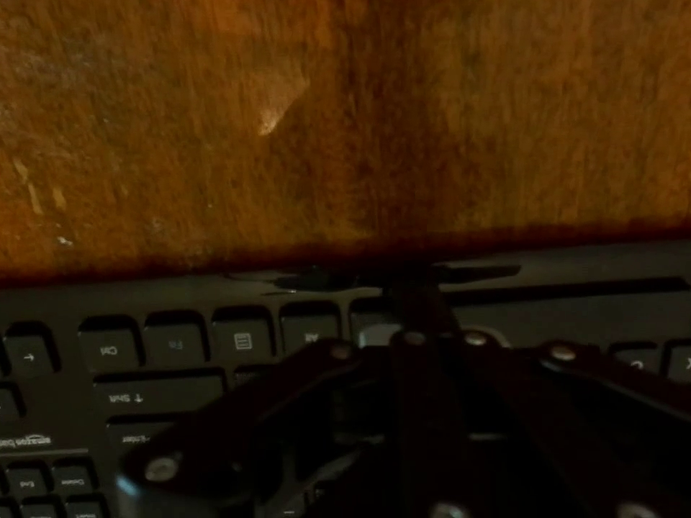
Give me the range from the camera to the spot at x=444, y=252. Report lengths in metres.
0.189 m
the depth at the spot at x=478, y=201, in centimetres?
18.0 cm
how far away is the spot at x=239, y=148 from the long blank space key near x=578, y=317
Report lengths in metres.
0.128 m
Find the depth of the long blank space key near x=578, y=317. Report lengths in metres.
0.186 m
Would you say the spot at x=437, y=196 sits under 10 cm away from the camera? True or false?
false
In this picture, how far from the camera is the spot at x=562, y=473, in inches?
3.1 in
